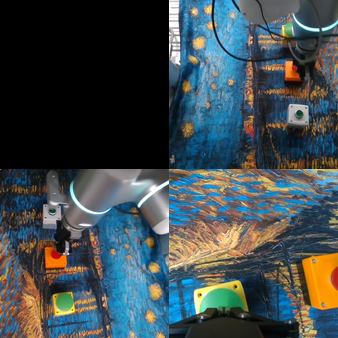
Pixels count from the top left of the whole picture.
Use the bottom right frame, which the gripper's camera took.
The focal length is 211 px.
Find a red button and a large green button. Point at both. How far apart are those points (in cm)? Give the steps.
Red button: at (335, 281), depth ≈ 28.9 cm
Large green button: at (217, 298), depth ≈ 28.1 cm
Offset across the image ≈ 16.2 cm
Depth offset = 28.9 - 28.1 = 0.8 cm
Straight-line distance = √(offset across the image² + depth offset²) = √(16.2² + 0.8²) = 16.2 cm
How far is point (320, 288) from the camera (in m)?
0.31
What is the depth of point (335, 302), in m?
0.30
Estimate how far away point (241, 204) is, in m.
0.39
